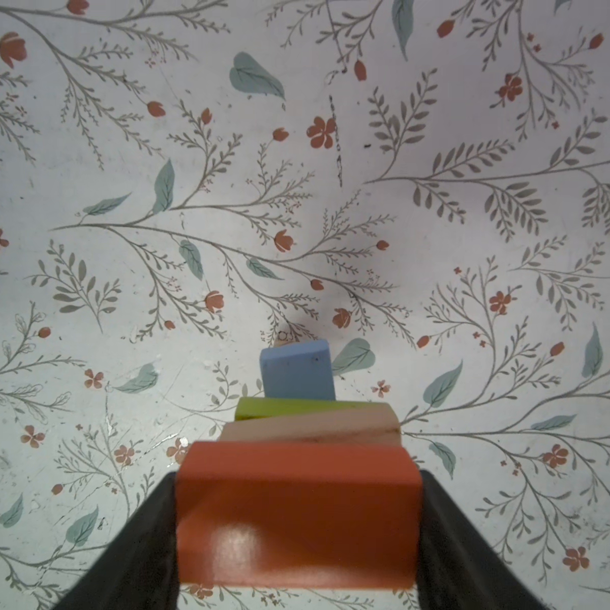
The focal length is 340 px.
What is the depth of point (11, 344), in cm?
20.6
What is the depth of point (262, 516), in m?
0.08
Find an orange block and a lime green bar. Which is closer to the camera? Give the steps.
Orange block: at (289, 513), depth ~ 8.2 cm
Lime green bar: at (252, 407), depth ~ 12.7 cm
Comparison: 8.2 < 12.7
Closer: orange block
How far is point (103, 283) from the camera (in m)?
0.20
